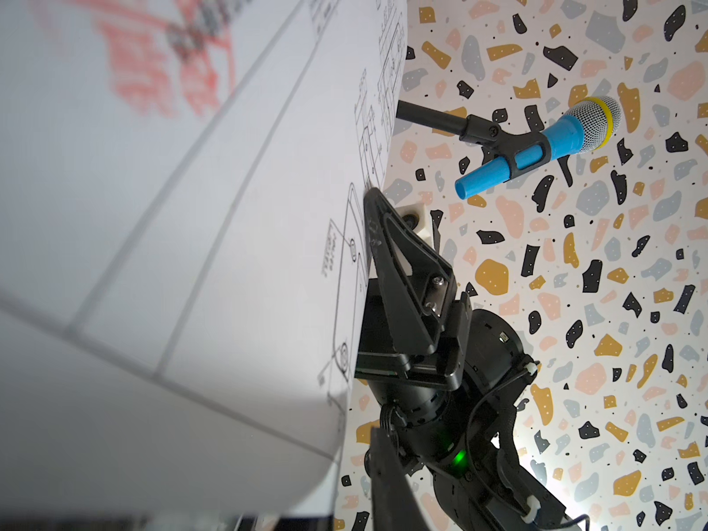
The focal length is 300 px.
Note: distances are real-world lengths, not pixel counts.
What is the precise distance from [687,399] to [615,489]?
0.687 feet

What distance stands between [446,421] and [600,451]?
56.9 cm

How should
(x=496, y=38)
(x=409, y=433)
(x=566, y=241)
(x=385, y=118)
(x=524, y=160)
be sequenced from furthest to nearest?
(x=566, y=241) > (x=496, y=38) > (x=524, y=160) > (x=409, y=433) > (x=385, y=118)

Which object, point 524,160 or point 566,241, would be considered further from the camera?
point 566,241

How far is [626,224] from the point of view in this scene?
526 mm

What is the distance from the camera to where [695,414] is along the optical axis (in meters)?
0.554

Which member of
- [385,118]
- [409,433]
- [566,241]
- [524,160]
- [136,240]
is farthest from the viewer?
[566,241]

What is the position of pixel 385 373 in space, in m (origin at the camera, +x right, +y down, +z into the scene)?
(0.018, 0.059, 0.170)

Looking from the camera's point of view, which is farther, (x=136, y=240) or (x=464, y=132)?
(x=464, y=132)

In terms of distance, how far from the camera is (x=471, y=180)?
1.024 ft

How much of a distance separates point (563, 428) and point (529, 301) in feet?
0.777

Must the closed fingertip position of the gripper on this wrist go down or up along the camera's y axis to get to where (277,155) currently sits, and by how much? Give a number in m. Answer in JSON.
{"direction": "up", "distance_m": 0.074}

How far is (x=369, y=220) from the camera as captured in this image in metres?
0.141

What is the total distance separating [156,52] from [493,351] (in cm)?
25.6

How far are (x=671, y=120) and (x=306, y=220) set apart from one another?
74.0 cm

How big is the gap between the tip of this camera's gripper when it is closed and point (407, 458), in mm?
163

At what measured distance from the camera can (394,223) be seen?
15.5cm

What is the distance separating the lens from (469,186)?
313 millimetres

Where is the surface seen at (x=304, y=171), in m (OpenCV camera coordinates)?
(-0.012, -0.020, 0.069)

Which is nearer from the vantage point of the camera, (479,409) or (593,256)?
(479,409)

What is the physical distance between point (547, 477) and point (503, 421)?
49.0 cm

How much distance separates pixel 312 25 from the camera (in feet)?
0.223

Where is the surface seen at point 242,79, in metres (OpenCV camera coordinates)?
(-0.018, -0.028, 0.050)

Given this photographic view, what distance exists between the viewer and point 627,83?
0.504 m

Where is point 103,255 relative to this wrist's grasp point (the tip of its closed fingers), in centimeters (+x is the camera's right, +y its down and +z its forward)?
(-3.0, -5.6, -5.5)

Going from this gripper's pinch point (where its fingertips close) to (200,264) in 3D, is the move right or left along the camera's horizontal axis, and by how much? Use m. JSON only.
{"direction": "left", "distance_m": 0.022}

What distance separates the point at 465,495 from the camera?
0.192 m
